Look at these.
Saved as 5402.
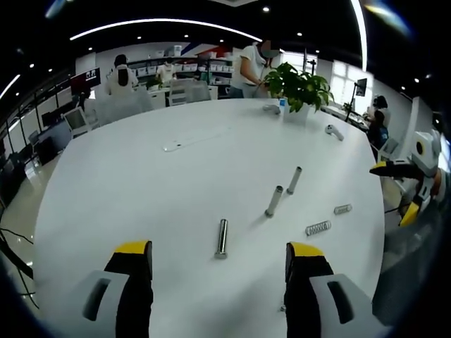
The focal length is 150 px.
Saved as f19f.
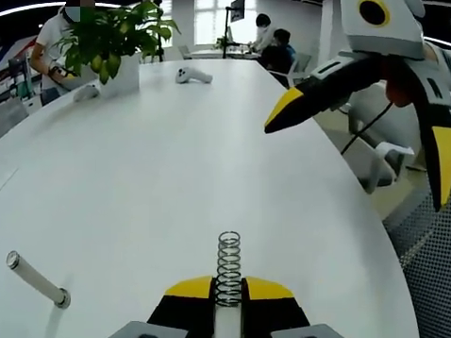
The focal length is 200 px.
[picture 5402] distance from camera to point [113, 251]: 15.6 cm
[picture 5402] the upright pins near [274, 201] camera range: 20.8 cm
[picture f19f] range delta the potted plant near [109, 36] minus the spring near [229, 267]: 27.2 cm
